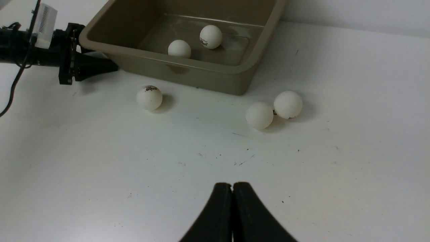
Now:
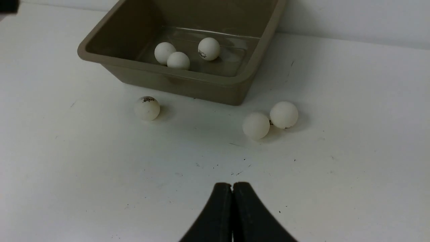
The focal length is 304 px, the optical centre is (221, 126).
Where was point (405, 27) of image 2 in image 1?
[413, 15]
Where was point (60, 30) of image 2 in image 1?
[61, 18]
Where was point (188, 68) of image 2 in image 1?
[189, 57]
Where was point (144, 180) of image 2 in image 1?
[147, 169]
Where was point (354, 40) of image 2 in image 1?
[361, 28]
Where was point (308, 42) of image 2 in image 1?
[314, 31]
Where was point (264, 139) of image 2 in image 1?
[268, 129]
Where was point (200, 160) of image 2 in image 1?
[203, 150]
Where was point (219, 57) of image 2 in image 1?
[221, 46]
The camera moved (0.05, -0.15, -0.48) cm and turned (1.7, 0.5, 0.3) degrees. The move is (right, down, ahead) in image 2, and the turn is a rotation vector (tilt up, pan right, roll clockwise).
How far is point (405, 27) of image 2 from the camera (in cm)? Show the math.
Match in image 1: (413, 15)
Lens distortion: small
Corrected for the turn = (413, 15) rotated by (-1.7, -0.5, -0.3) degrees = (407, 25)
Parallax in x = 407 - 405 = 2 px, too small to triangulate
Estimated depth ≈ 48.9 cm
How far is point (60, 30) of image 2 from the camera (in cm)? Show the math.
Match in image 1: (61, 18)
Lens distortion: small
Corrected for the turn = (61, 18) rotated by (-1.7, -0.5, -0.3) degrees = (59, 28)
Parallax in y = 28 - 30 = -2 px, too small to triangulate
Estimated depth ≈ 72.8 cm
